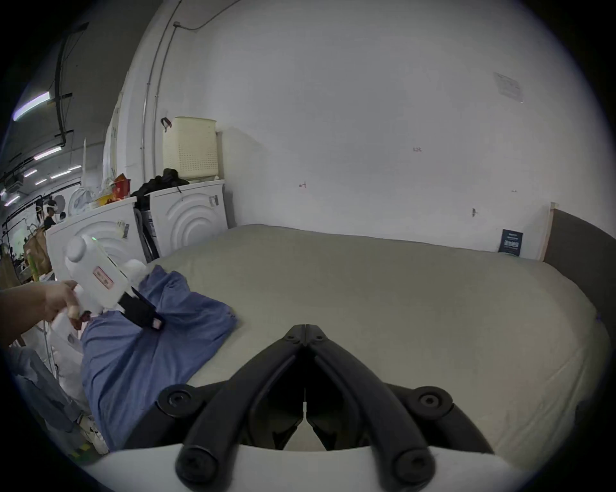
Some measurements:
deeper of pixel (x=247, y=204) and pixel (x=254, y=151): Pixel (x=247, y=204).
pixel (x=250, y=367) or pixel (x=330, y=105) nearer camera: Pixel (x=250, y=367).
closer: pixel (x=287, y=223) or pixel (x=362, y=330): Pixel (x=362, y=330).
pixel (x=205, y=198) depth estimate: 42.5 inches.
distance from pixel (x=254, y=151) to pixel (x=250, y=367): 52.3 inches.
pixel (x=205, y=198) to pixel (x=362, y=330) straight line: 47.1 inches.
